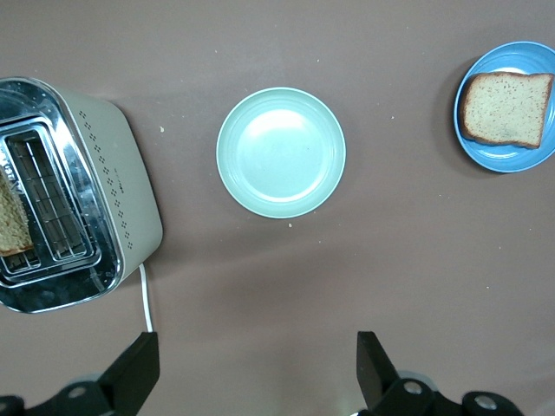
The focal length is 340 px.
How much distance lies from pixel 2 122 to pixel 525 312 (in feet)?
2.715

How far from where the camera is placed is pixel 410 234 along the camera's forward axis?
0.574 m

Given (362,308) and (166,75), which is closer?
(166,75)

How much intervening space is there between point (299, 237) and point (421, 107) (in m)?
0.287

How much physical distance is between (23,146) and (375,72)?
47.9 centimetres

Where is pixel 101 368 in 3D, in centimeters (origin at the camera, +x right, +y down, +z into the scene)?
(-31.6, 27.8, 58.9)

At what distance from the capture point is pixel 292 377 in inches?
24.19

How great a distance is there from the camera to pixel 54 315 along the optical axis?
56.7 cm

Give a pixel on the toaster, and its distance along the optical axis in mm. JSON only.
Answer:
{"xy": [75, 195], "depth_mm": 354}

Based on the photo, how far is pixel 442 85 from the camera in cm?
53.1

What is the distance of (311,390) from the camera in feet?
2.040

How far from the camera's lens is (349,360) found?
61.3 centimetres

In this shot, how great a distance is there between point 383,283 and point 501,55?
1.342 feet

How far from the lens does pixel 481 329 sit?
615 mm

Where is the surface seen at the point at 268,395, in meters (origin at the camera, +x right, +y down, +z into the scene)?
(-0.022, 0.341, 0.619)

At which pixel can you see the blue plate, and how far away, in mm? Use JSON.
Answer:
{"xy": [510, 157], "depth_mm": 546}

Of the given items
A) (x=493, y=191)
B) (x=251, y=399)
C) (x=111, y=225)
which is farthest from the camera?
(x=251, y=399)

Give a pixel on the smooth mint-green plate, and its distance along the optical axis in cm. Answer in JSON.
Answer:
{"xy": [282, 152], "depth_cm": 53.3}

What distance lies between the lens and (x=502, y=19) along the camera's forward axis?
51.7 centimetres

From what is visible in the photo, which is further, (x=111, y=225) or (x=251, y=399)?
(x=251, y=399)
